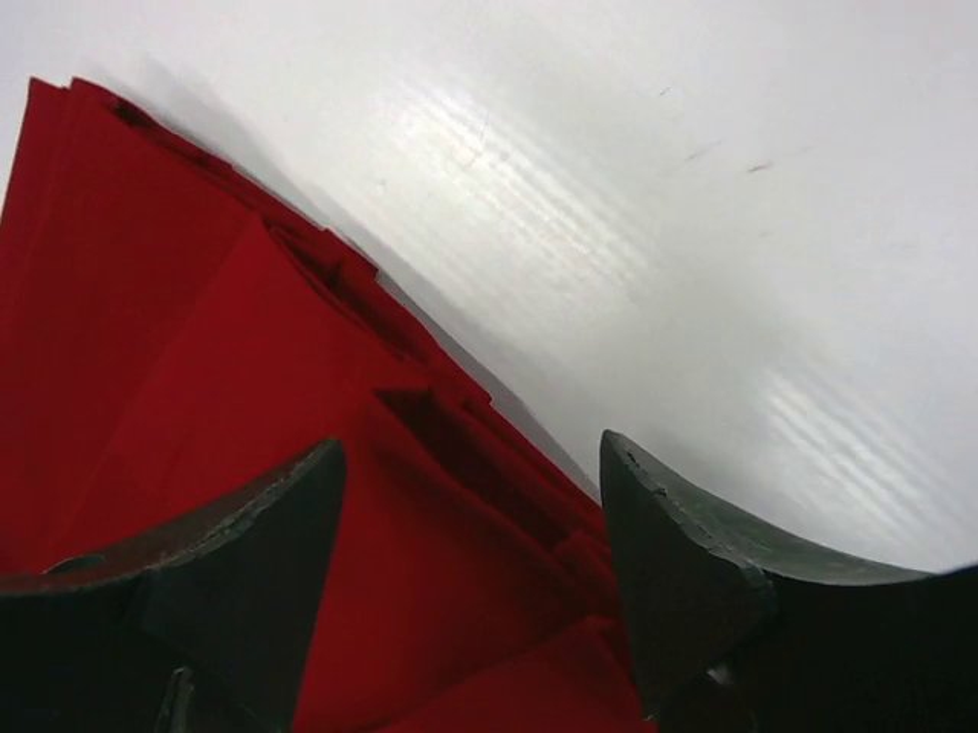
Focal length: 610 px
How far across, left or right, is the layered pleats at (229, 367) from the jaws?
8.8 centimeters left.
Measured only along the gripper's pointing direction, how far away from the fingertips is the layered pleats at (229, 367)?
About 5.8 centimeters.
